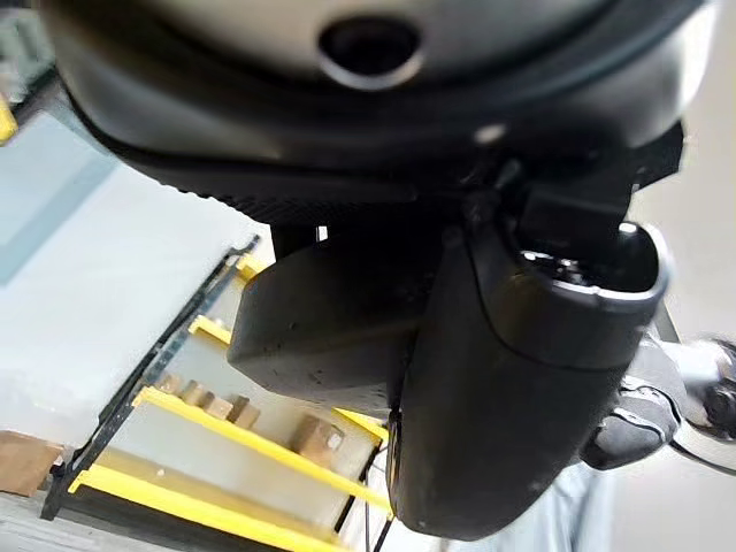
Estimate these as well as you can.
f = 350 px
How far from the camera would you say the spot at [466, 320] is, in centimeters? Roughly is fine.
It's about 7 cm away.
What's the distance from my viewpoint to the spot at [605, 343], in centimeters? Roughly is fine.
6 cm or so.
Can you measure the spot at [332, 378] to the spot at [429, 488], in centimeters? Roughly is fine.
Somewhere around 4 cm.
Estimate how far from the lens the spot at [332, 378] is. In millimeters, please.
111 mm from the camera.
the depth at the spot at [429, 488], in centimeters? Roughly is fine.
About 9 cm from the camera.
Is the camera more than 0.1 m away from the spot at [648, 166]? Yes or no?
No.
